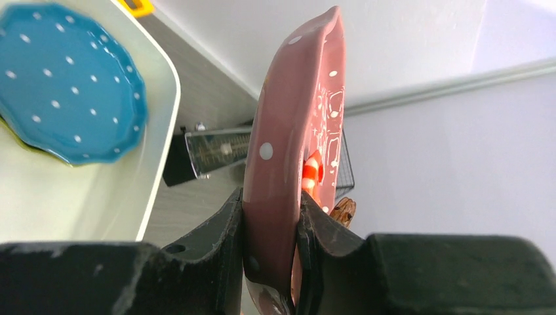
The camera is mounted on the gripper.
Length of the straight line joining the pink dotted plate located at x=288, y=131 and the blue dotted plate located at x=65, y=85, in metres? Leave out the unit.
0.365
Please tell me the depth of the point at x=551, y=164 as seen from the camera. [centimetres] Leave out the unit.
71.0
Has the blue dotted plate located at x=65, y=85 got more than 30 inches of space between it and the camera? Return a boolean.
False
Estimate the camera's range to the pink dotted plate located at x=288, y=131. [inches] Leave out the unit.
4.3
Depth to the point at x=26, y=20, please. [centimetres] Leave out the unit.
31.4
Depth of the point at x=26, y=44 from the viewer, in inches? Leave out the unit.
12.3
